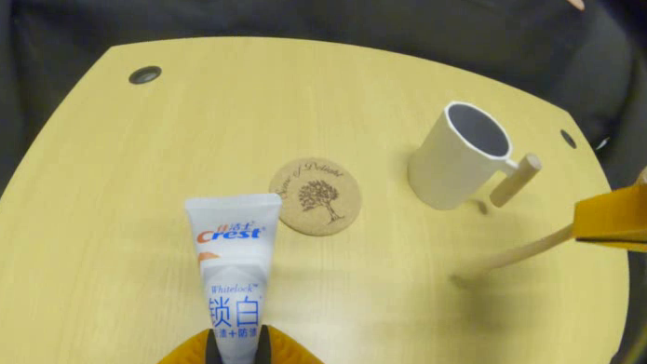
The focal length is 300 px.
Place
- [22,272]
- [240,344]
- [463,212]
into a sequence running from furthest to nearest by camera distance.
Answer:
1. [463,212]
2. [22,272]
3. [240,344]

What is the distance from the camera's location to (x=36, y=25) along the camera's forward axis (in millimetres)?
428

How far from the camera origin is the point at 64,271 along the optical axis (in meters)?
0.182

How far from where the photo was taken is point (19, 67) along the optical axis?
473 millimetres

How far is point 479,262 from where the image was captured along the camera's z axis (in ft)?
0.934

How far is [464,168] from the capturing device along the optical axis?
0.259 meters

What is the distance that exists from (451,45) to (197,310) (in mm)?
840

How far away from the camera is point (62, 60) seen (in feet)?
1.858

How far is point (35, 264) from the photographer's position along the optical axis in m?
0.174

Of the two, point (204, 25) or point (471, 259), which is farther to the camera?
point (204, 25)

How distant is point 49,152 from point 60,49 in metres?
0.643

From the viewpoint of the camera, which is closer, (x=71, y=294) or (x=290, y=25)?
(x=71, y=294)

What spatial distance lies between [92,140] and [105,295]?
230mm

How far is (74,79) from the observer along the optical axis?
635 millimetres

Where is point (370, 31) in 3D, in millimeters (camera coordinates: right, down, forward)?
(148, -425, 652)

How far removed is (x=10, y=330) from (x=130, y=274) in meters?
0.165

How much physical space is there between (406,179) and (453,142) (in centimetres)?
9.4

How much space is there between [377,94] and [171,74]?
318 millimetres

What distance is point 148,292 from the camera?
0.196 meters

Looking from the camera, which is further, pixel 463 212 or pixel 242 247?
pixel 463 212

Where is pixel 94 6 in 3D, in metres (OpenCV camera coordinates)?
(-0.537, -0.562, 0.468)

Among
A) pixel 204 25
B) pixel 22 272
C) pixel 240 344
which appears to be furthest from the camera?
pixel 204 25

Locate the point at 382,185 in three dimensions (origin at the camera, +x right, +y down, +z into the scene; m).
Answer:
(0.065, 0.004, 0.319)
